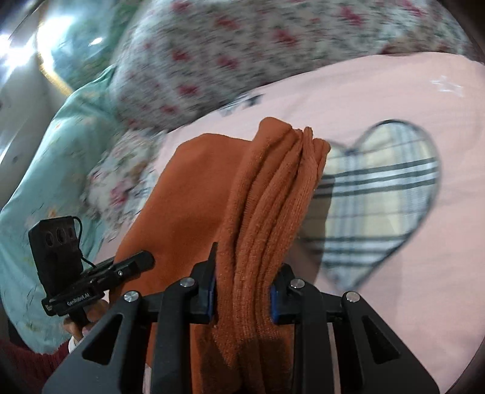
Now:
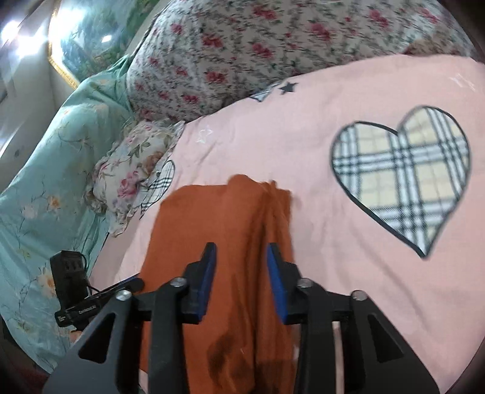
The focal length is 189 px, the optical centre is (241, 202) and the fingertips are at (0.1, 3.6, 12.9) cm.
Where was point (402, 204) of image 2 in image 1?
[340, 237]
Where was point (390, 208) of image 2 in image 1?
[328, 241]
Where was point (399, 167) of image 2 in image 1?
[346, 194]
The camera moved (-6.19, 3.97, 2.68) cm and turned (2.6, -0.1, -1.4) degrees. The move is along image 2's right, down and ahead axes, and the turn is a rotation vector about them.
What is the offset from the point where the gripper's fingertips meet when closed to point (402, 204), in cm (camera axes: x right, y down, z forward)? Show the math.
Same point in image 1: (340, 237)
Lens distortion: too large to triangulate
Depth ≈ 13.1 cm
Right of the camera ≈ 15.4 cm
Down from the camera ≈ 0.1 cm
Offset = (right, down, depth) − fingertips = (15.4, 0.1, 13.1) − (0.1, 3.6, 12.9) = (15.3, -3.5, 0.2) cm
Between the fingers? no
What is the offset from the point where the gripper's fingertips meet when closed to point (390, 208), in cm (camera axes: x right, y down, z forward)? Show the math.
Same point in image 1: (328, 241)
Lens distortion: too large to triangulate
Depth ≈ 13.9 cm
Right of the camera ≈ 14.4 cm
Down from the camera ≈ 0.6 cm
Offset = (right, down, depth) − fingertips = (14.4, 0.6, 13.9) − (0.1, 3.6, 12.9) = (14.3, -3.0, 1.0) cm
Between the fingers? no
